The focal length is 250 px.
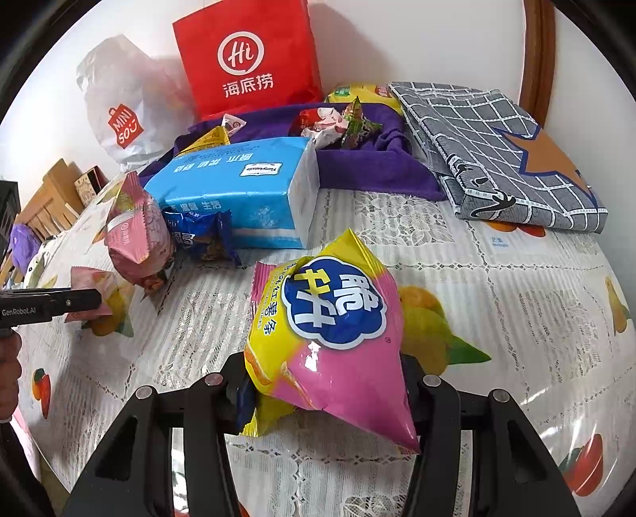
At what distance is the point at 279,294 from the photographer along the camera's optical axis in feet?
0.256

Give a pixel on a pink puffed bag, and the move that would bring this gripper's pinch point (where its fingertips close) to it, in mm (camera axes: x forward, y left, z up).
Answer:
(135,235), offset (-7, 121, 59)

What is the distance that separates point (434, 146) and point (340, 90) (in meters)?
0.246

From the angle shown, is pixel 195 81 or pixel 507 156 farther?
pixel 195 81

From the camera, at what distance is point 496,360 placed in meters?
0.110

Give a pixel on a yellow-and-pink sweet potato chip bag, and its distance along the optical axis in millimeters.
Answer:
(334, 330), 71 millimeters

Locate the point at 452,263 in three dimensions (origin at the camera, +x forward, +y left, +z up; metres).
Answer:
(0.158, -0.093, 0.005)

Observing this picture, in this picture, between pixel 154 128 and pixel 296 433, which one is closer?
pixel 296 433

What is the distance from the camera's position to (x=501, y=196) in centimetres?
15.4

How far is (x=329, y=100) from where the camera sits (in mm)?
339

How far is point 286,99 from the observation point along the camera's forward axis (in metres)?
0.329

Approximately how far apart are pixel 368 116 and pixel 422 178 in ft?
0.629

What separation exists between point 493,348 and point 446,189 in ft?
0.491

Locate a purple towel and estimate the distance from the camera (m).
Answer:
(358, 167), 0.204 m

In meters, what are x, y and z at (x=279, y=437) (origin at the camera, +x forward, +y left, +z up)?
(0.099, 0.021, -0.082)

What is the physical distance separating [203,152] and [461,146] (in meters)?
0.247

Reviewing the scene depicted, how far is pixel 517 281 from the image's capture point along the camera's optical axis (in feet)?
0.461

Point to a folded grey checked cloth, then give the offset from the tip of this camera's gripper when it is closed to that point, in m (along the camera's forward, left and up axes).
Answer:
(497,147), offset (0.103, -0.231, 0.199)

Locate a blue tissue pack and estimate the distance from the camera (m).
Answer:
(247, 187), 0.140 m

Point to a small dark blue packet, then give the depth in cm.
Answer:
(203, 239), 15.3 cm

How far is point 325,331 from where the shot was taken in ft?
0.229

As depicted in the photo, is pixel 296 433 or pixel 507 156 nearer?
pixel 296 433

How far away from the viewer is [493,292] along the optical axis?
0.139m
